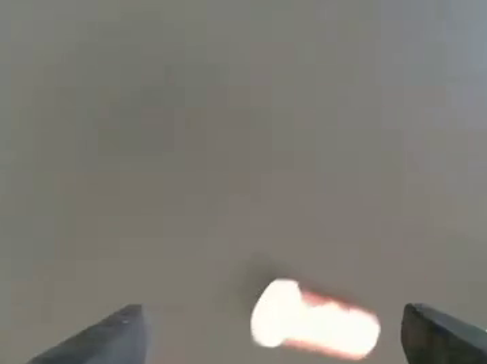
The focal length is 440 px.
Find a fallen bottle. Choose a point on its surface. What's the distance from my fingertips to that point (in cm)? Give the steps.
Where the fingertips would meet: pixel (272, 324), depth ≈ 11.0 cm
Fallen bottle: pixel (317, 322), depth ≈ 22.8 cm
Ahead = object depth - fingertip depth = 22.8 - 11.0 = 11.8 cm
Right of the fingertips ≈ 3.4 cm
Down from the fingertips ≈ 2.0 cm
Total distance = sqrt(ahead^2 + right^2 + down^2) = sqrt(11.8^2 + 3.4^2 + 2.0^2) = 12.4 cm
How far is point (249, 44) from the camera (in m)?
0.175
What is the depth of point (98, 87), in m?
0.167
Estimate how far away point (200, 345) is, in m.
0.229
